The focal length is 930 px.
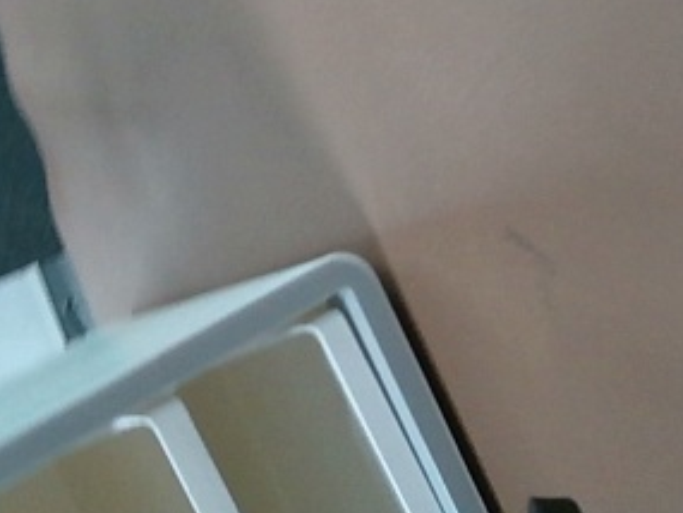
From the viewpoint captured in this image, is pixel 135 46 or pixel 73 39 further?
pixel 73 39

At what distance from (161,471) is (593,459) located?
13.4cm

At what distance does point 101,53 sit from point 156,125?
0.189 ft

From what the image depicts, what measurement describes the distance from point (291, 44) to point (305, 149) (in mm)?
42

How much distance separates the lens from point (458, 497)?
0.340 meters

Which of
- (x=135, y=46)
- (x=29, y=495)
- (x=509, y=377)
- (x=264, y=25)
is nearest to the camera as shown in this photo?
(x=29, y=495)

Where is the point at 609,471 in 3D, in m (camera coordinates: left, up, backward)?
(-0.078, -0.062, -0.277)

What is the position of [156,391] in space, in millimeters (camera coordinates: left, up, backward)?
(57, -41, -288)

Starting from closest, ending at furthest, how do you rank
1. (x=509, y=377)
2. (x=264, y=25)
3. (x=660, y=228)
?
(x=660, y=228), (x=509, y=377), (x=264, y=25)

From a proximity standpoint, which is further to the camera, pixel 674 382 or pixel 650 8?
pixel 674 382

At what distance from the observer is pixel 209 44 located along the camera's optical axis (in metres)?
0.371

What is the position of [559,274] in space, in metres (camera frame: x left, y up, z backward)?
(-0.060, -0.005, -0.257)

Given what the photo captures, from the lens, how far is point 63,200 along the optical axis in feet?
2.213

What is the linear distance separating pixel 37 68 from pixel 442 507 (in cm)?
39.4

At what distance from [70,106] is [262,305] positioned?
307mm

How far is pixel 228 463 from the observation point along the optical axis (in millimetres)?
314

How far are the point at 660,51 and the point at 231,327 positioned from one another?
16.1 centimetres

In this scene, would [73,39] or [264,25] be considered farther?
[73,39]

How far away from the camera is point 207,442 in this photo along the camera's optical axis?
1.011 ft

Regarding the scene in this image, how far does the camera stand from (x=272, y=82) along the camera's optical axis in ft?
1.124

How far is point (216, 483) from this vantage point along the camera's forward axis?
30.4 centimetres

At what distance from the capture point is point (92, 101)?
52.0cm

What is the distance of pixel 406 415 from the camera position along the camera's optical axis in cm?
33.7
